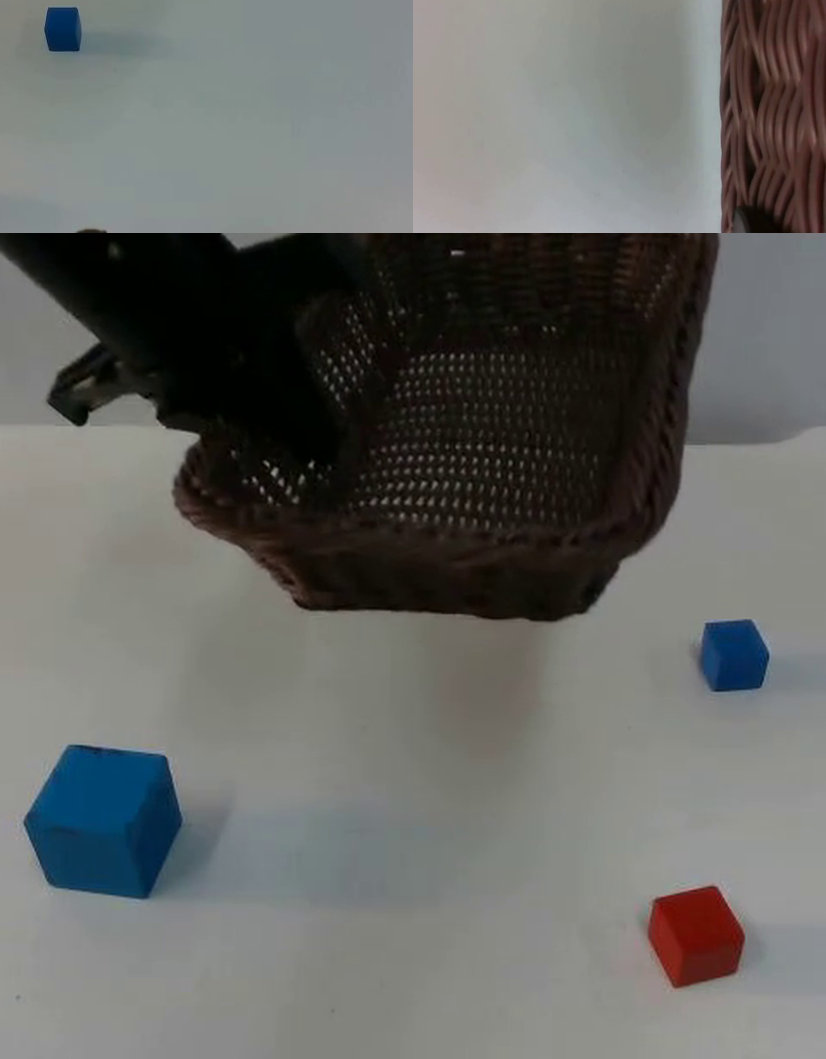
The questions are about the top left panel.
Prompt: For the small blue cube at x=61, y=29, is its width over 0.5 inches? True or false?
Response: true

